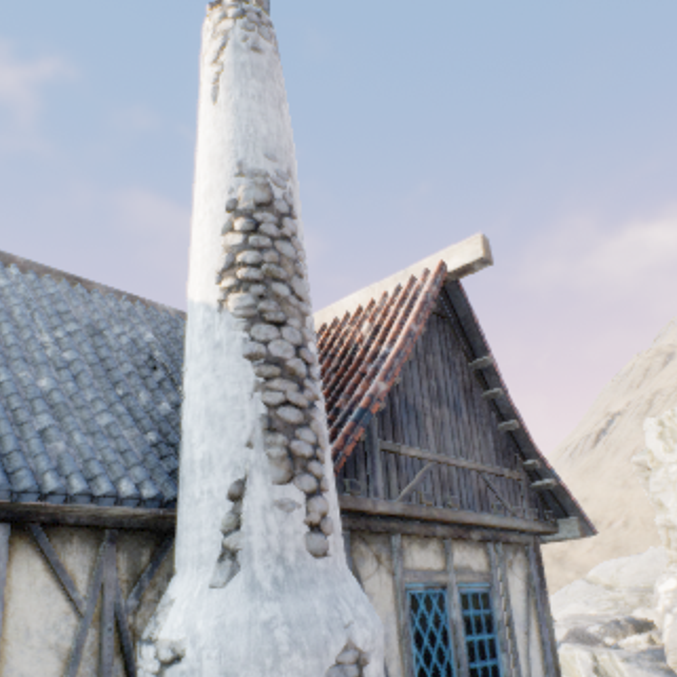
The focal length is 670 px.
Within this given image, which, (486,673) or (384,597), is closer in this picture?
(384,597)

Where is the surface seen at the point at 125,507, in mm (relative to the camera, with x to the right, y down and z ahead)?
(-1507, 1202, 4615)

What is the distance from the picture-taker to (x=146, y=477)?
4.86 meters

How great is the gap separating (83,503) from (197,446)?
2.84ft

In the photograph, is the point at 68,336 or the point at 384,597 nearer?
the point at 384,597

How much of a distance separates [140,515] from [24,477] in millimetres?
947

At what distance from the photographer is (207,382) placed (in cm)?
495

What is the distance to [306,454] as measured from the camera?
15.8ft

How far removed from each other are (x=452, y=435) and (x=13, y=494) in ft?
15.2

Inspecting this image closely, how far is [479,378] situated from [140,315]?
4125 mm

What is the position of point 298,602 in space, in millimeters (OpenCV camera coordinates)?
(-264, 1702, 4182)

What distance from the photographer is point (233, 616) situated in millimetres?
4047

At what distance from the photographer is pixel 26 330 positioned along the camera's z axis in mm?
6036

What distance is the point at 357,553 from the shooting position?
5819 millimetres

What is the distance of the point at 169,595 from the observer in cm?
444

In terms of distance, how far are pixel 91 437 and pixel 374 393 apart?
2.42 m

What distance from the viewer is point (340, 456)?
5344mm

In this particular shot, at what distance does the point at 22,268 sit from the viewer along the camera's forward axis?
23.8 ft

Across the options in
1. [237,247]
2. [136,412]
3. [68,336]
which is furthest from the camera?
[68,336]

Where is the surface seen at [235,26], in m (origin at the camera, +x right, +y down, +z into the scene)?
(-0.97, -2.85, 6.49)

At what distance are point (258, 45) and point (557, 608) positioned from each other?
1645 inches

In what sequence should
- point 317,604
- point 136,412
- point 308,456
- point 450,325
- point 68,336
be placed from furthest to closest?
point 450,325
point 68,336
point 136,412
point 308,456
point 317,604

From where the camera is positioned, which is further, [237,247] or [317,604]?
[237,247]
